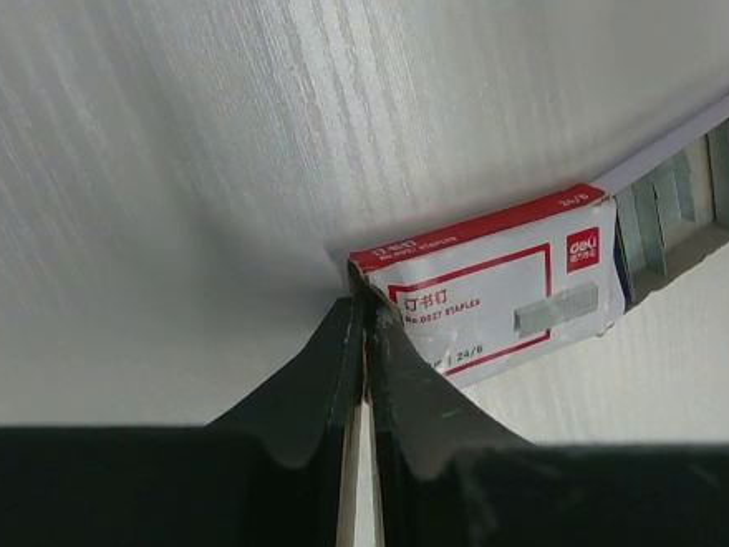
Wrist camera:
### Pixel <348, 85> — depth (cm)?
12.8 centimeters.

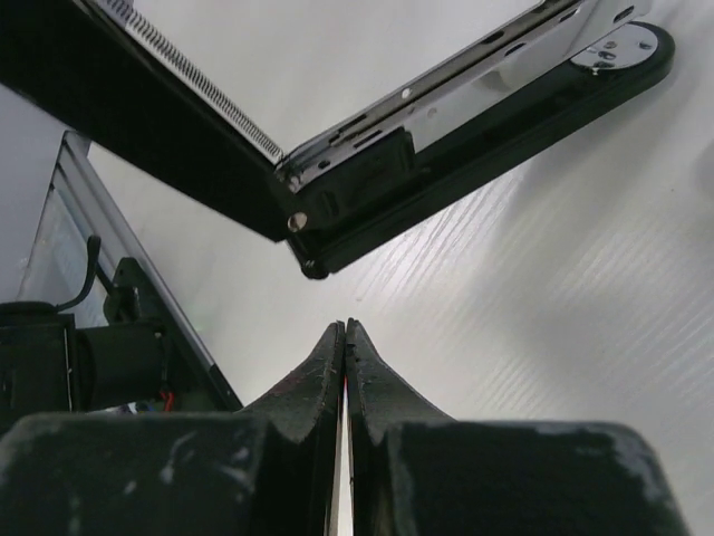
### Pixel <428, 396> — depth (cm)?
21.9 centimeters.

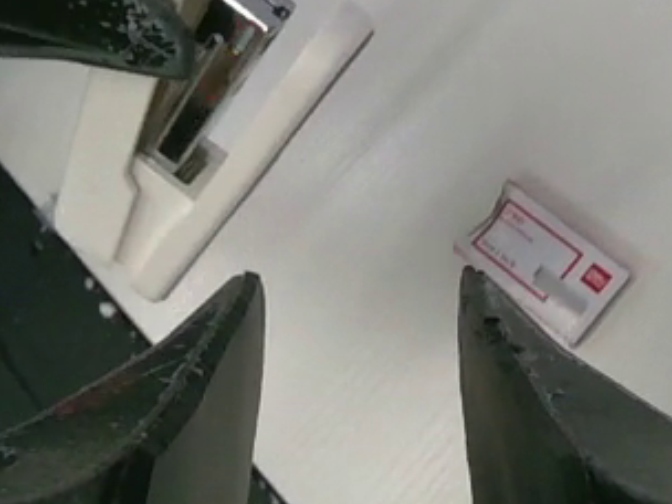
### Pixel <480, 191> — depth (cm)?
39.5 centimeters.

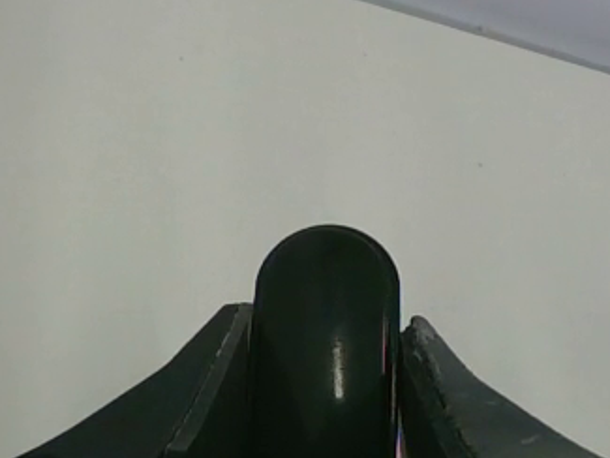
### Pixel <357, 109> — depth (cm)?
57.4 centimeters.

